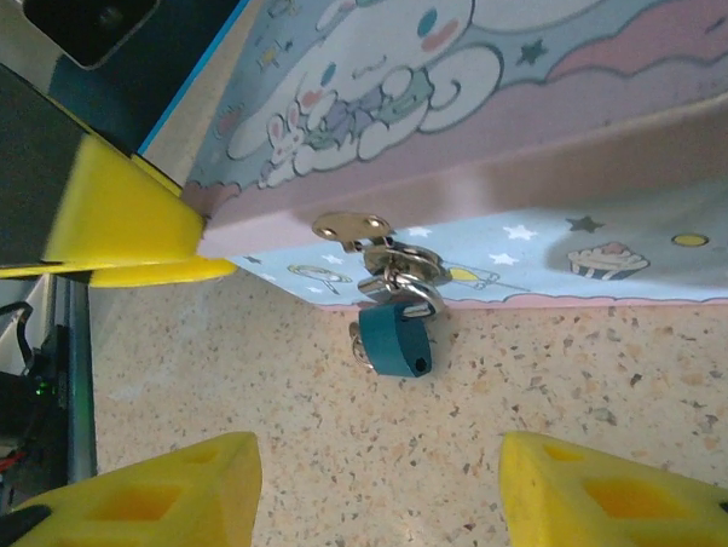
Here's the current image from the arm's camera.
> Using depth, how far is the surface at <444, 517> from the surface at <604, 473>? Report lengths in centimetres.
approx 7.7 cm
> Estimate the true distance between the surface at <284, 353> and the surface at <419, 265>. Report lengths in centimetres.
It comes to 11.1 cm.
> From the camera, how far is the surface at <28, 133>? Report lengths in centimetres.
The camera is 12.1 cm from the surface at <28, 133>.
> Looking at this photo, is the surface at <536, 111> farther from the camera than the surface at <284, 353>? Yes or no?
No
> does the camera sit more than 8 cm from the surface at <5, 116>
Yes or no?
Yes
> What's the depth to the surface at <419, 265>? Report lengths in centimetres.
Around 12.7 cm.
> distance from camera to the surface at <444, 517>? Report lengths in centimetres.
Roughly 13.6 cm.
